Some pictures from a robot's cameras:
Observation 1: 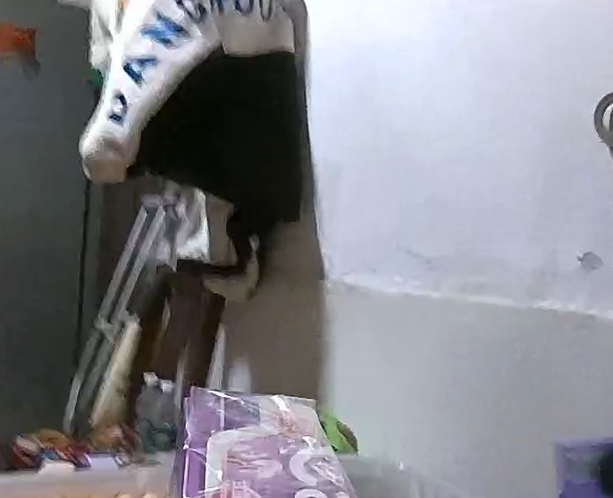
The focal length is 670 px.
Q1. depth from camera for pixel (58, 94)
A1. About 2.56 m

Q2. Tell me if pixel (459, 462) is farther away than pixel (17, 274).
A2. No

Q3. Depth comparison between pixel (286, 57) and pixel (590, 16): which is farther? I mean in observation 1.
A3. Pixel (286, 57)

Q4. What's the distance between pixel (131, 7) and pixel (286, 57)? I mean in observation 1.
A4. About 0.39 m

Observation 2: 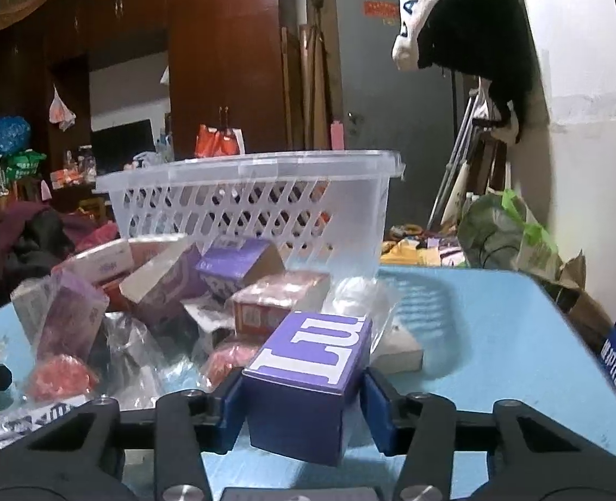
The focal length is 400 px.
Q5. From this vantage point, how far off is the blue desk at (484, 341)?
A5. About 0.28 m

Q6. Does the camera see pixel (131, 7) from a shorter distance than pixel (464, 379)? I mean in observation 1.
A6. No

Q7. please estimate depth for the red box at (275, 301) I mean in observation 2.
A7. About 0.23 m

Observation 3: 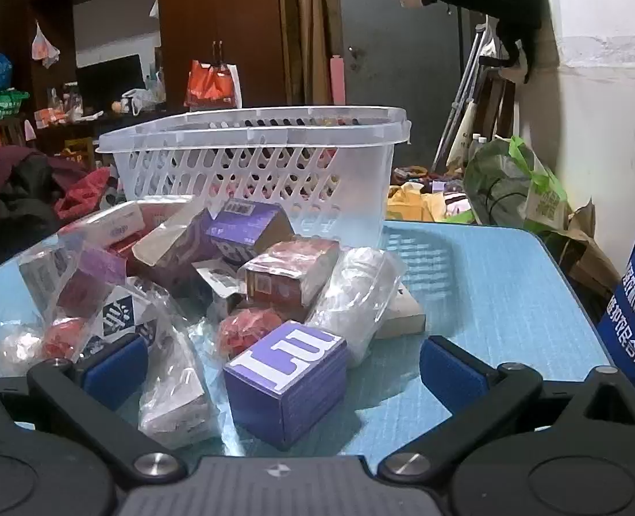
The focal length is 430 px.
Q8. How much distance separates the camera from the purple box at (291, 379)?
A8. About 0.19 m

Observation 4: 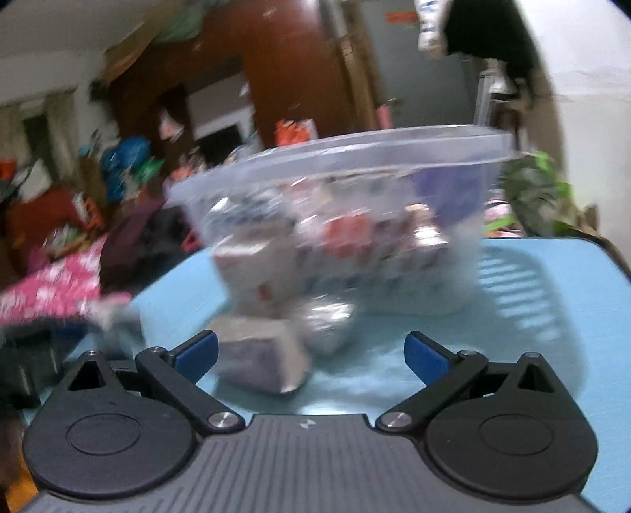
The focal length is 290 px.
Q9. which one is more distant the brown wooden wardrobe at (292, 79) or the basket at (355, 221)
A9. The brown wooden wardrobe

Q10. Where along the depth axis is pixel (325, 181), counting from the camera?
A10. About 0.18 m

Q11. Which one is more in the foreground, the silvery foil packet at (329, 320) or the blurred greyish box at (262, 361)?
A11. The blurred greyish box

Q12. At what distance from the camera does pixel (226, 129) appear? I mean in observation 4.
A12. About 2.72 m

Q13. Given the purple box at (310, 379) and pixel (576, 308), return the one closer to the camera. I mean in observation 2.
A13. The purple box at (310, 379)

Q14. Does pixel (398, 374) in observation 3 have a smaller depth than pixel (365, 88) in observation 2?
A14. Yes

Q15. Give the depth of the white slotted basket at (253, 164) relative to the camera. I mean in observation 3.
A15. About 0.33 m

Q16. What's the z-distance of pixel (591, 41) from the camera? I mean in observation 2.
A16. About 0.71 m

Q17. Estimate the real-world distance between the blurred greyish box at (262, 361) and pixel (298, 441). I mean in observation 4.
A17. About 0.12 m

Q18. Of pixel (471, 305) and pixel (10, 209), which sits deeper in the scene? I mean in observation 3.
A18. Pixel (10, 209)

